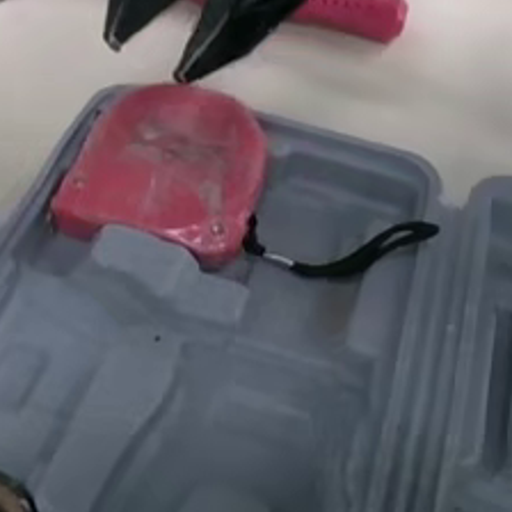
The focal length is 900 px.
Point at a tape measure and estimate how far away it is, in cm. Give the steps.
Position in the image: (163, 172)
Edges: (81, 149), (262, 190)
Size in the image = sqrt((262 - 81)^2 + (190 - 149)^2) = 186 px
Real size: about 5.9 cm
Depth = focal length * real size / size in the image = 900 * 5.9 / 186 = 28.5 cm
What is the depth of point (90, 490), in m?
0.217
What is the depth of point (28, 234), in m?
0.270
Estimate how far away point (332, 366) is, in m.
0.245
